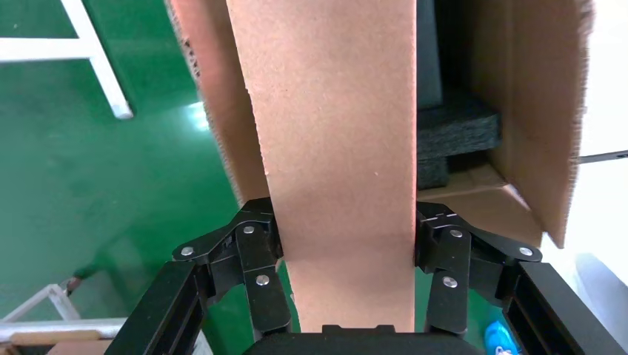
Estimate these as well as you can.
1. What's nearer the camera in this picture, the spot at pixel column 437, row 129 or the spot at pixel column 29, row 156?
The spot at pixel column 437, row 129.
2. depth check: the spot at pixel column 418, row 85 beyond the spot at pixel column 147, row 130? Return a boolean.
False
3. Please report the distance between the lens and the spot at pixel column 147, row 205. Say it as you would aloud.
Six feet.
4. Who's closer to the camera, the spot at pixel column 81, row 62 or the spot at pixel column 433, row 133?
The spot at pixel column 433, row 133.
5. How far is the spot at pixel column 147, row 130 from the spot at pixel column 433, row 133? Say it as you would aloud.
Five feet.
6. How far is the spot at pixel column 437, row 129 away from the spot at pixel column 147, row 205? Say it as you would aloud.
Six feet.
